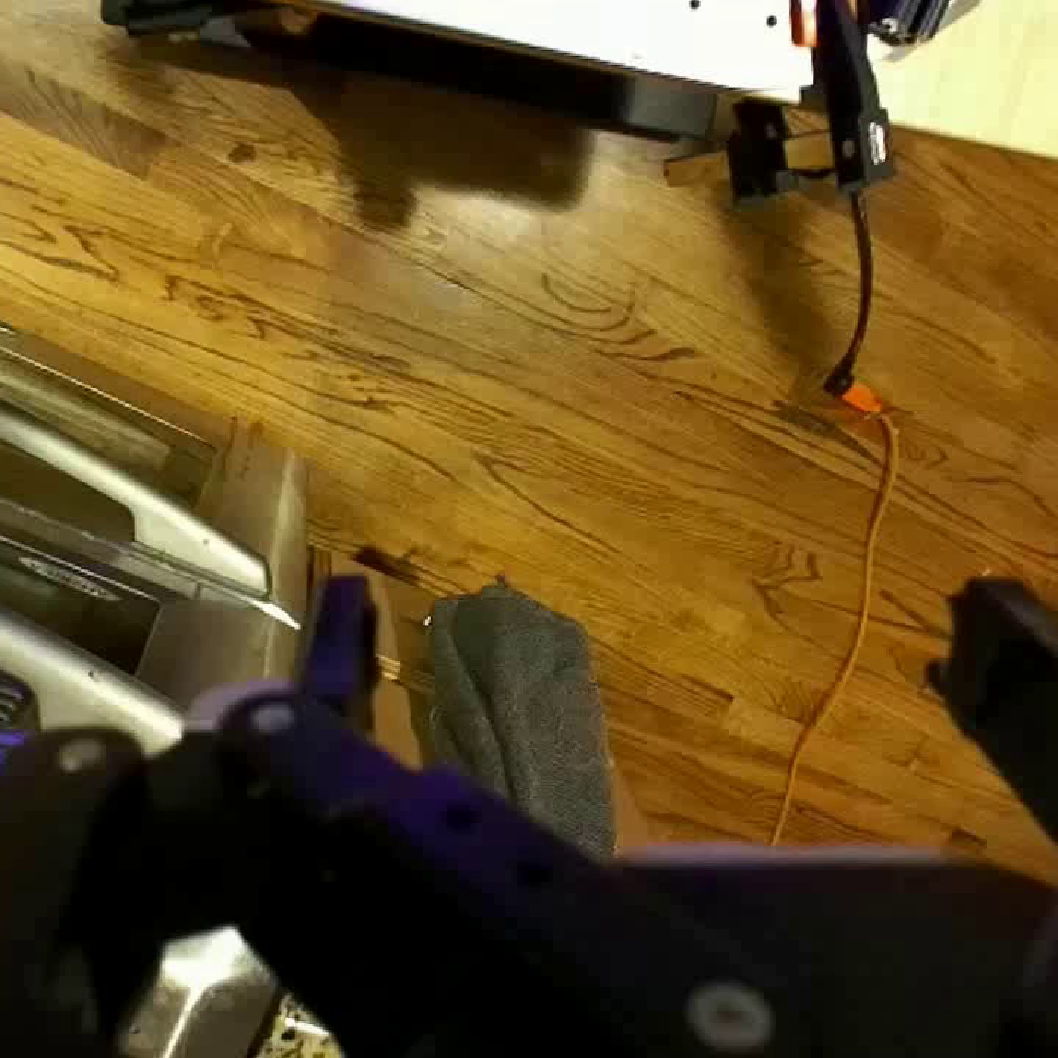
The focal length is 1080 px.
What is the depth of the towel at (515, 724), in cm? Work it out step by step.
Real size ≈ 16.4 cm
Endpoints: (418, 738), (602, 712)
Size in pixels = sqrt((602 - 418)^2 + (738 - 712)^2) = 186 px
Distance from the camera = focal length * real size / size in pixels = 1080 * 16.4 / 186 = 95.2 cm
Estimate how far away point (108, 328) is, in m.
1.32
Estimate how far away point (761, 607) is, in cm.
155.1
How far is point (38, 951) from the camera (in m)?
0.08
